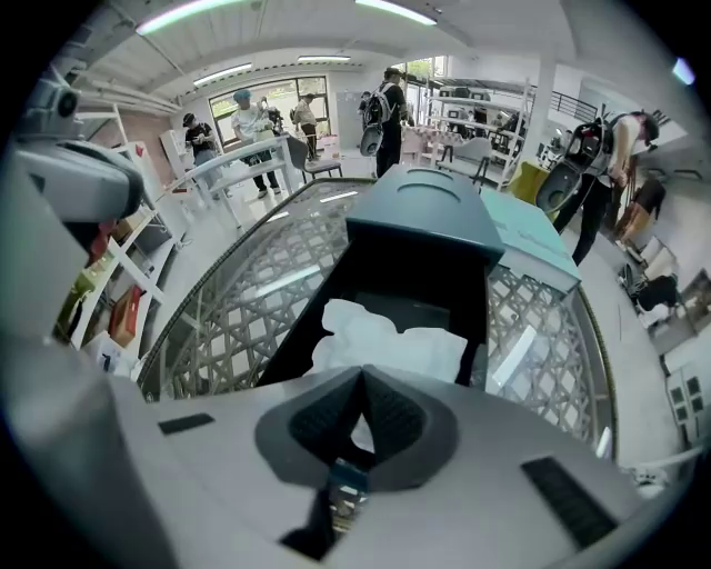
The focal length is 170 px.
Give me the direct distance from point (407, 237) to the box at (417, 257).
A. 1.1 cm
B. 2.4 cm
B
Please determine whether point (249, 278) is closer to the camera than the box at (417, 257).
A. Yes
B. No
B
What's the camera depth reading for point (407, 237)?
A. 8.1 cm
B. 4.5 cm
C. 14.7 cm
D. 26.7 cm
C
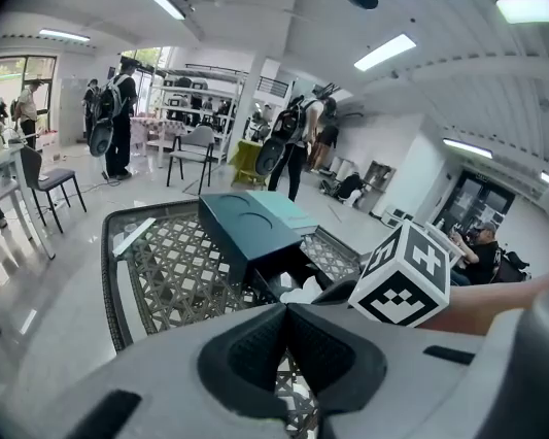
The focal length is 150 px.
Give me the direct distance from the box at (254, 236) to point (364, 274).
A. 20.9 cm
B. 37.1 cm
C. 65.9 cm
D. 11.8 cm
A
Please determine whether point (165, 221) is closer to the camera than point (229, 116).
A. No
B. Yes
B
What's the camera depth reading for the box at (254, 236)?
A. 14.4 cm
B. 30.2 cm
B
